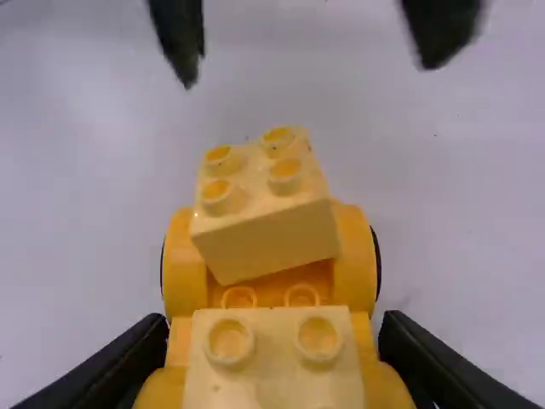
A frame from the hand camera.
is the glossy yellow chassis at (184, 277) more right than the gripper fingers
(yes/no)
No
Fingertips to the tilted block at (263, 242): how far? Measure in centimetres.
3.4
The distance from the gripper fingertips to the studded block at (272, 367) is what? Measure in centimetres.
3.3
